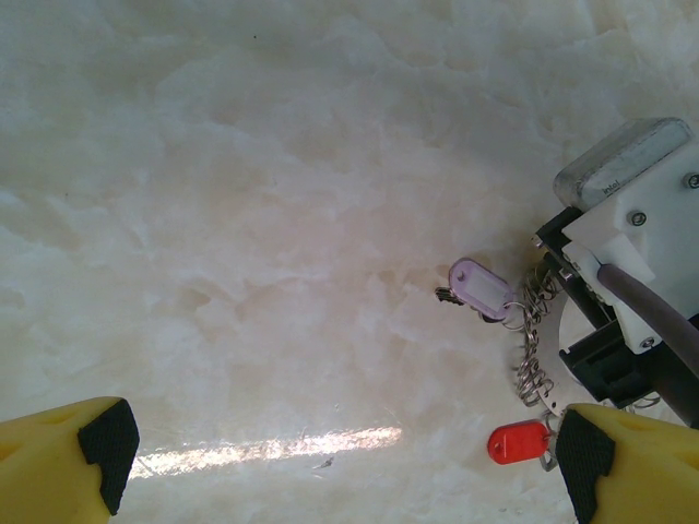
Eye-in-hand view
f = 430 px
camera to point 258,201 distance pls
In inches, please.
7.7
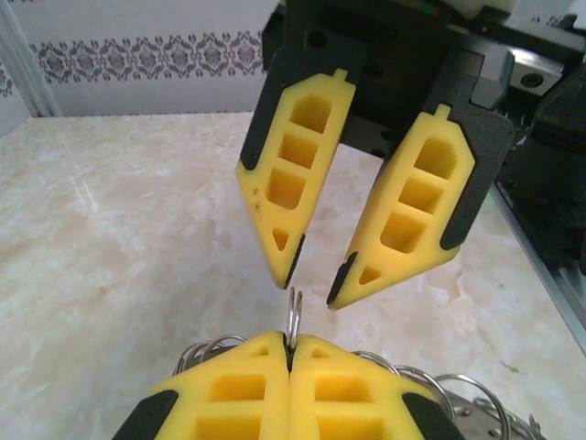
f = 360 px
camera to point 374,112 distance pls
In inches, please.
5.5
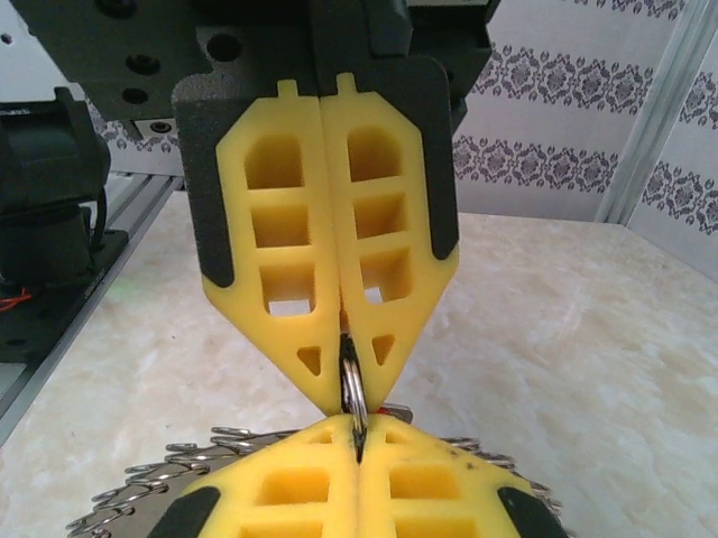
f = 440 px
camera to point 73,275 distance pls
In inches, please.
14.1
